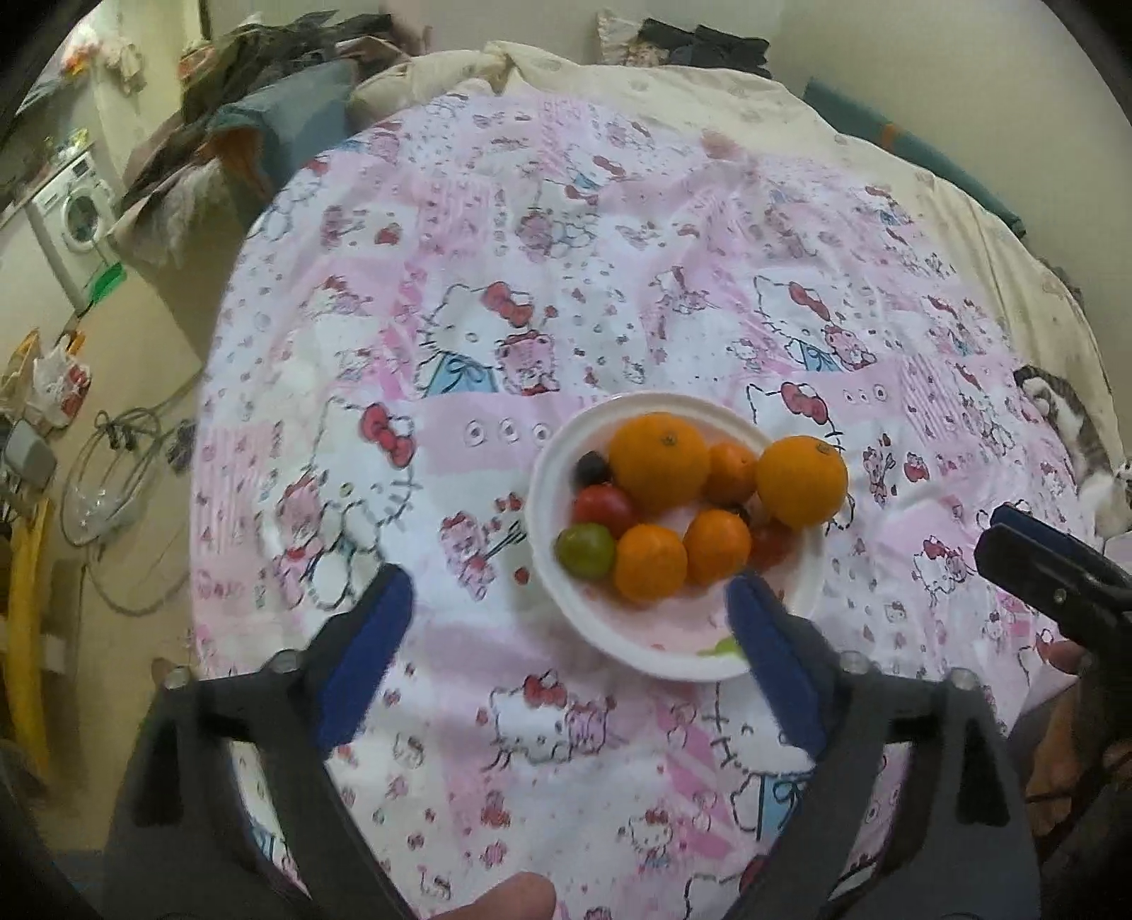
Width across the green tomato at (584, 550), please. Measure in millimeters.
Approx. 33mm.

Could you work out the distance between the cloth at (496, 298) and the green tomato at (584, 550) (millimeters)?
Approx. 231mm.

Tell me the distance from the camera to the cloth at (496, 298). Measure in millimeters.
Approx. 350mm.

